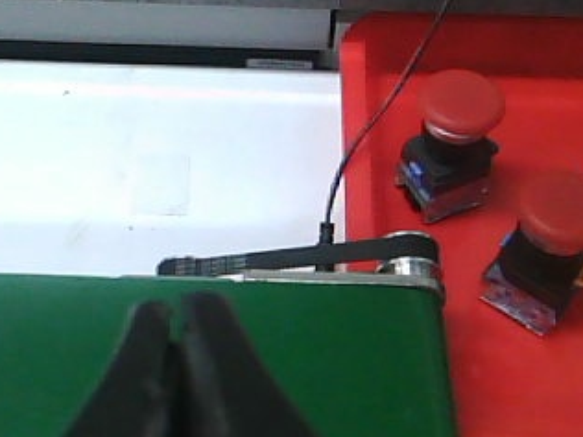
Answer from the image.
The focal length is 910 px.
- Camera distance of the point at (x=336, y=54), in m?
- 0.531 m
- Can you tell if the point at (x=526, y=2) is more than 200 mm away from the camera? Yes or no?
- yes
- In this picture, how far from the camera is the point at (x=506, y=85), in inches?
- 20.7 in
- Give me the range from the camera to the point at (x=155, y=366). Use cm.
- 9.4 cm
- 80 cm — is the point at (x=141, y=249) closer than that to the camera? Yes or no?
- yes
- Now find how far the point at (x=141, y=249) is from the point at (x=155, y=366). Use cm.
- 36.6 cm
